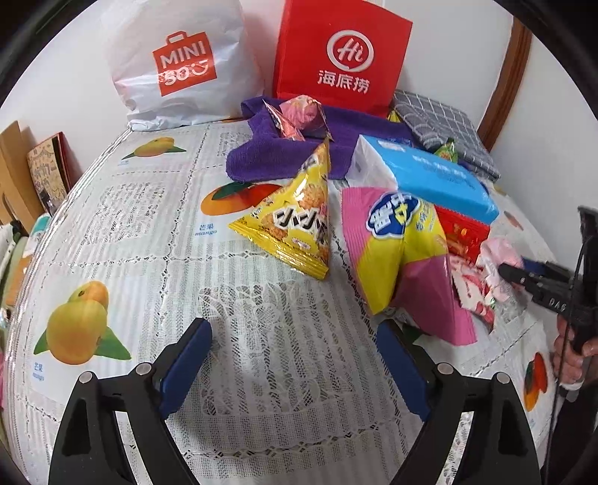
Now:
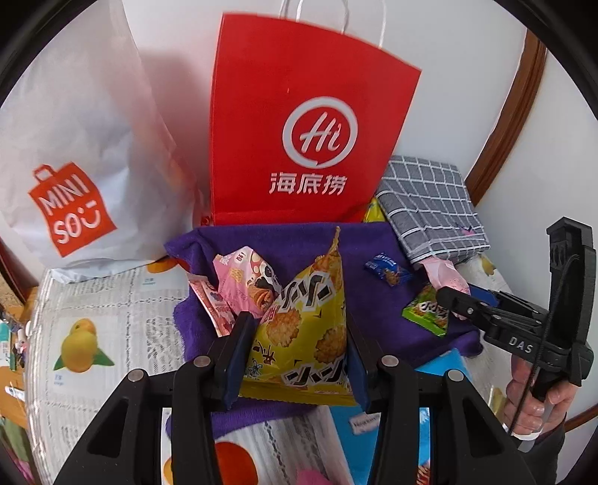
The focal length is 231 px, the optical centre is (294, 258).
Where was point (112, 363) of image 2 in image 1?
[185, 150]
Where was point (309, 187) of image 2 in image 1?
[344, 84]
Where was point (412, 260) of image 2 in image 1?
[423, 143]
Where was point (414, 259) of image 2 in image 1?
[425, 141]
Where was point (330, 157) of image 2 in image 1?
[357, 65]
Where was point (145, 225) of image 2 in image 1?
[235, 82]
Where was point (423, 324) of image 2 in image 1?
hidden
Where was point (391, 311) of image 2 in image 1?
hidden
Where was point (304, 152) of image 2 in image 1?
[340, 59]
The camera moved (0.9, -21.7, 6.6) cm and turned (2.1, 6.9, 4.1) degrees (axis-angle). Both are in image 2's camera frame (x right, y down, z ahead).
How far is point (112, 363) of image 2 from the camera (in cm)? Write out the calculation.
In image 1: (185, 150)
Lens distortion: too large to triangulate
Depth by eye ≈ 15.5 cm
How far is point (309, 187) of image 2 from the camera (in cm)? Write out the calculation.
In image 1: (344, 84)
Lens distortion: too large to triangulate
Depth by eye ≈ 26.4 cm
